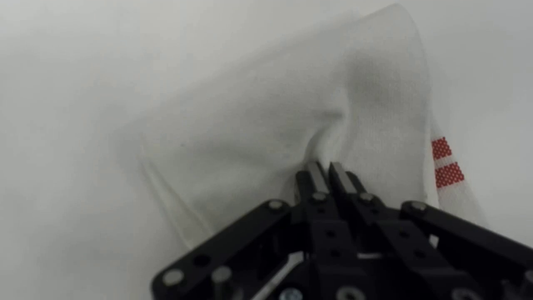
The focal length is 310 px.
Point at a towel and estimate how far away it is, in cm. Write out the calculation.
Pixel: (322, 101)
Edge pixels: (166, 212), (431, 116)
Apparent size = sqrt((431 - 166)^2 + (212 - 116)^2) = 282 px
True size: about 15.8 cm
Distance from the camera = focal length * true size / apparent size = 310 * 15.8 / 282 = 17.4 cm
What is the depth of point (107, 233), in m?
0.179
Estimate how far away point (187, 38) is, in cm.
17.9
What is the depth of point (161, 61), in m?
0.179
